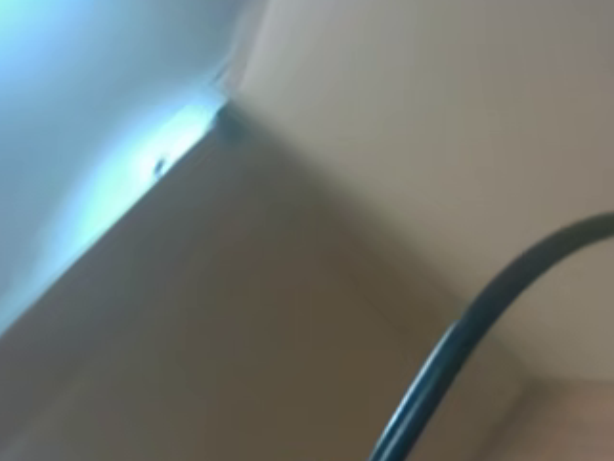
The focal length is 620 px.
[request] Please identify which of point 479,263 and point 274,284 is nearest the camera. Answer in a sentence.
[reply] Of point 479,263 and point 274,284, nearest the camera position is point 479,263.
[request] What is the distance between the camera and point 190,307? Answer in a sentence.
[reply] Along the camera's viewing axis, point 190,307 is 105.6 cm out.
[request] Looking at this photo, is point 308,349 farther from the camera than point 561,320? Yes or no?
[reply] Yes.
